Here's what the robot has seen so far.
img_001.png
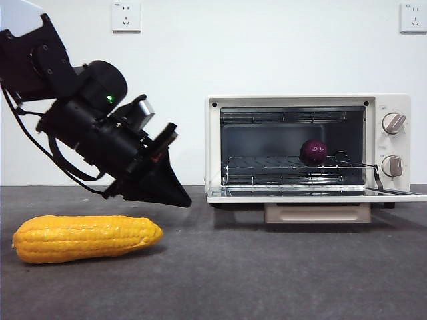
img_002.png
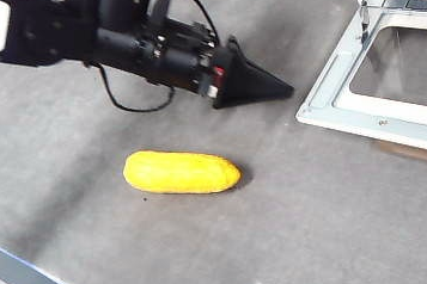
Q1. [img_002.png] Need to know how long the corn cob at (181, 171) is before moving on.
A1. 129 millimeters

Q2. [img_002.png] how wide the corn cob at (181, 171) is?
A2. 43 millimeters

